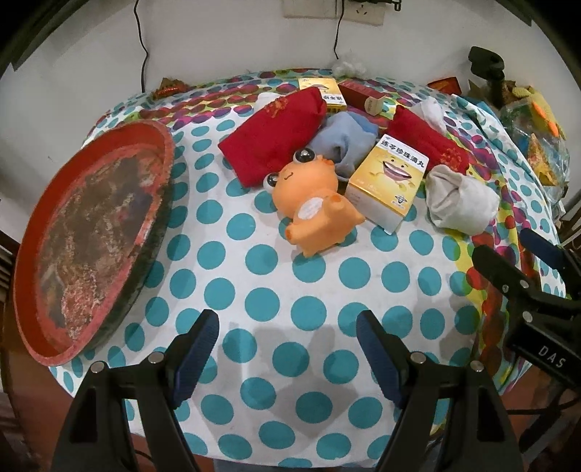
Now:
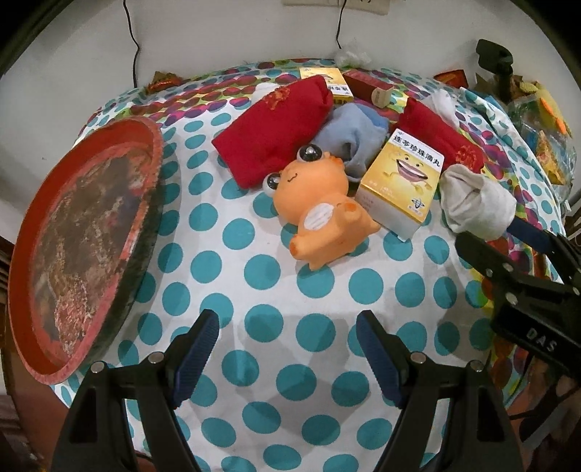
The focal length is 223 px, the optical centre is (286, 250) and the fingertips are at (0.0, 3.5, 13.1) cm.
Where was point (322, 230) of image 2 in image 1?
[313, 219]
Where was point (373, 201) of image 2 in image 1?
[360, 197]
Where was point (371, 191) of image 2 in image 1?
[358, 189]
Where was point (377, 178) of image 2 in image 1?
[364, 177]
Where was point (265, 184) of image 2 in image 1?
[265, 183]
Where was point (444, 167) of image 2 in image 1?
[429, 168]
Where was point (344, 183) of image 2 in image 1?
[334, 182]
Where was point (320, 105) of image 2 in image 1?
[314, 114]
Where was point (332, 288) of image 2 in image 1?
[323, 273]
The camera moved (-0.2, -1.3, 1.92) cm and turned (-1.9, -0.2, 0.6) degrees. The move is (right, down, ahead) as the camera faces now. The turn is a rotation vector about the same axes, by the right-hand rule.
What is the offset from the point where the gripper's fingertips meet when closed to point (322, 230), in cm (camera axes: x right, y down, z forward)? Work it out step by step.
In image 1: (313, 219)
Lens distortion: small
With the camera's turn undone = (313, 219) rotated by (1.9, 0.2, -0.6) degrees = (314, 211)
Shift in y = 211 - 230 = -19 px
Pixels from centre = 211 - 250 = -39 px
Depth = (focal length · move down - pixels from centre · move ahead) / shift = (223 · (-1.3) - (-39) · 1.92) / (-19) = (-289.9 - (-74.88)) / (-19) = -215.02 / (-19) = 11.3 cm
Right of the camera = (x - centre x) · depth / focal length = (322 - 286) · 11.3 / 223 = 1.8 cm
Down from the camera = (y - centre y) · depth / focal length = (230 - 250) · 11.3 / 223 = -1.0 cm
Offset = (right, down, depth) - fingertips = (1.8, -1.0, 11.3) - (0.0, 3.5, 13.1) = (1.8, -4.5, -1.8) cm
Between the fingers? no
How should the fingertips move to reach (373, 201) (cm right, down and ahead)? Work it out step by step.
In image 1: (360, 197)
Lens distortion: too large to triangulate
Estimated depth ≈ 14.1 cm
Right of the camera ≈ 5.9 cm
Down from the camera ≈ -3.3 cm
Offset = (right, down, depth) - fingertips = (5.9, -3.3, 14.1) - (0.0, 3.5, 13.1) = (5.9, -6.8, 1.0) cm
Between the fingers? no
